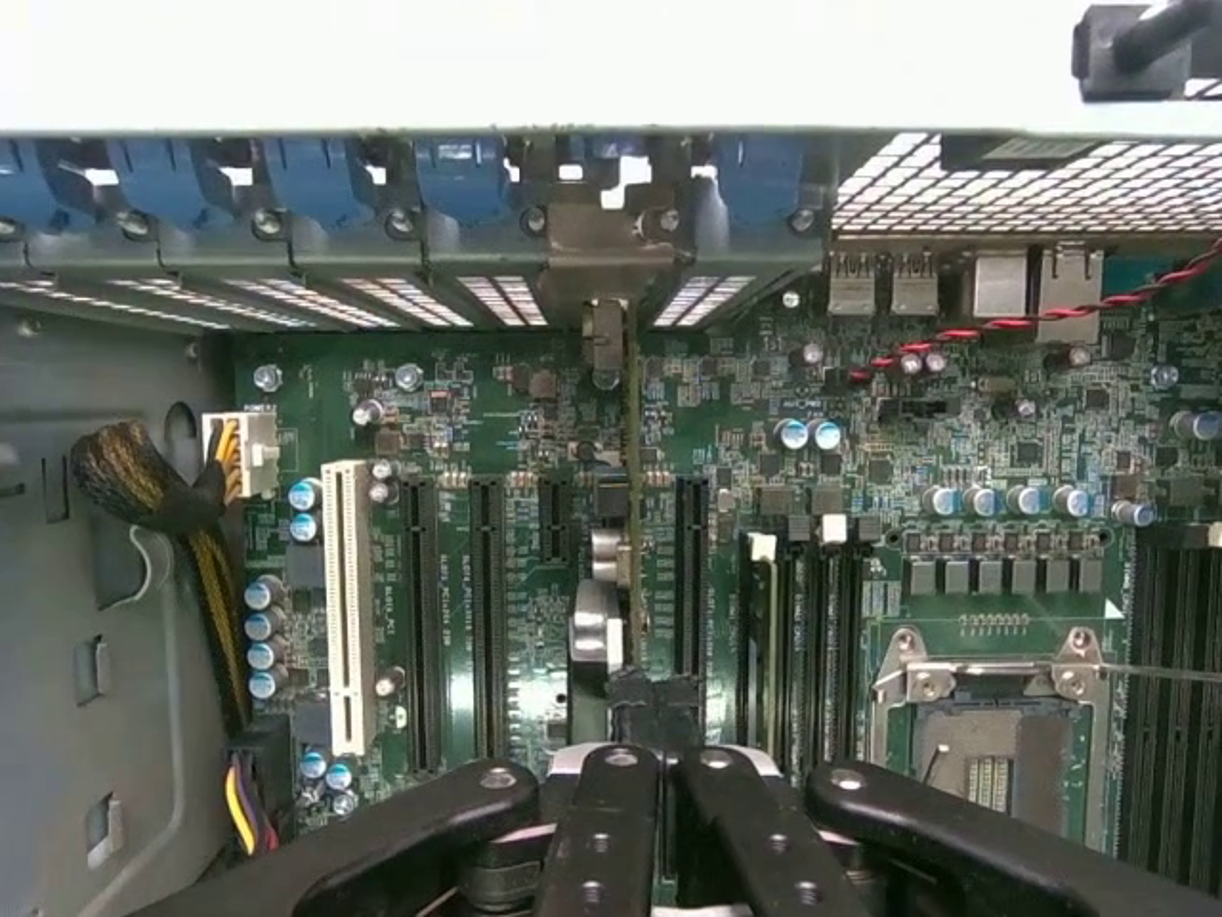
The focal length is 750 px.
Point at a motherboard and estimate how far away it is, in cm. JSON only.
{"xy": [881, 572], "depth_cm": 22.9}
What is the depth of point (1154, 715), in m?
0.234
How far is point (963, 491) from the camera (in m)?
0.228
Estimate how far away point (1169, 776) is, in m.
0.235
